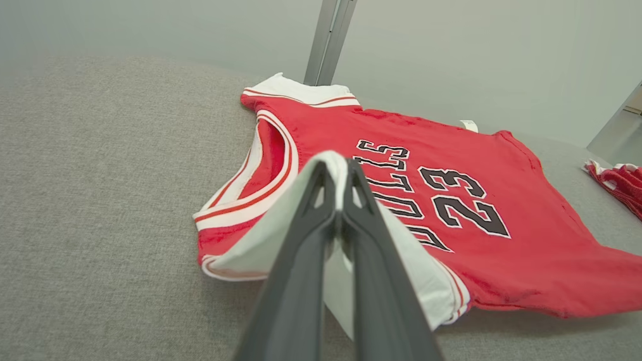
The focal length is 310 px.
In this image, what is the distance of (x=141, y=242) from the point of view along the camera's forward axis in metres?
0.214

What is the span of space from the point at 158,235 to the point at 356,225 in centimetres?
19.0

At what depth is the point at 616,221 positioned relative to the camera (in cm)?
40.9

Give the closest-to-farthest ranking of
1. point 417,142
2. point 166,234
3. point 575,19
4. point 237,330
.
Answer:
point 237,330
point 166,234
point 417,142
point 575,19

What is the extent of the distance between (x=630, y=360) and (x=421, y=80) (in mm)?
704

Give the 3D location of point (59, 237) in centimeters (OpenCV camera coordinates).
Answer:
(-16.9, 3.7, 20.2)

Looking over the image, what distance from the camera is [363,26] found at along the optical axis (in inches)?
28.06

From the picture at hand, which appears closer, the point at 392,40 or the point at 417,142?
the point at 417,142

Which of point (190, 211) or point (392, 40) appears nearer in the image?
point (190, 211)

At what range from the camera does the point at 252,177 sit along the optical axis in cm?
26.8

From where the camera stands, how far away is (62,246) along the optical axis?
19.9 cm

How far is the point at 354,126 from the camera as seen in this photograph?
1.260 ft

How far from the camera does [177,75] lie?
39.8cm

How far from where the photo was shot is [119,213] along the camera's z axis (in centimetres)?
22.5

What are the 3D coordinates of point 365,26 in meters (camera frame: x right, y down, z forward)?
(0.107, -0.372, 0.713)

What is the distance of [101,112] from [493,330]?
399 mm

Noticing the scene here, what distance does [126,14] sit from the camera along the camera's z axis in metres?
0.654

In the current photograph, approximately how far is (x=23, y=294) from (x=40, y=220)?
0.171 feet

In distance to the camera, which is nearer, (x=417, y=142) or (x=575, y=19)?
(x=417, y=142)

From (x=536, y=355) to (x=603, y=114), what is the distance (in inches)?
43.22

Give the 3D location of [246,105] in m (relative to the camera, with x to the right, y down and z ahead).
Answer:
(-0.088, -0.090, 0.362)

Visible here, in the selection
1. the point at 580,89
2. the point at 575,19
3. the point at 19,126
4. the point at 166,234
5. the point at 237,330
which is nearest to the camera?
the point at 237,330

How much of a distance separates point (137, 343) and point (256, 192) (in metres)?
0.123
